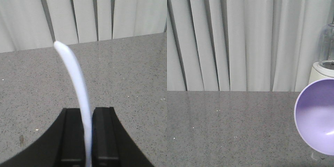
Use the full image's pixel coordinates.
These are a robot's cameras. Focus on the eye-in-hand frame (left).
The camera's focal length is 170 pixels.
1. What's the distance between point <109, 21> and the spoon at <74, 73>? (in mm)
Roughly 619 mm.
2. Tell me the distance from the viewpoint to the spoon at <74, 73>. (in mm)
Maybe 91 mm.
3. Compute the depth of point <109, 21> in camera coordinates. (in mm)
Looks like 653 mm.
